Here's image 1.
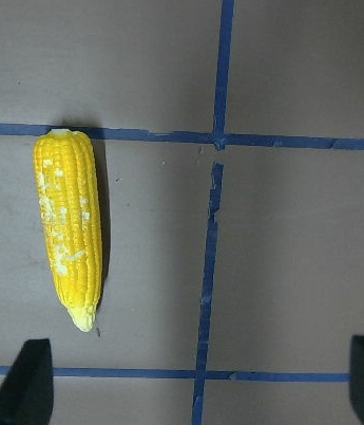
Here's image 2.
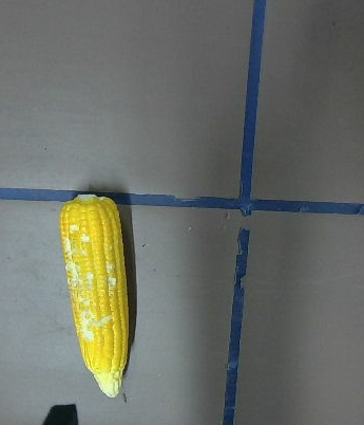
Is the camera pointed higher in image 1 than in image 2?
no
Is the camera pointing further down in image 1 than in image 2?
yes
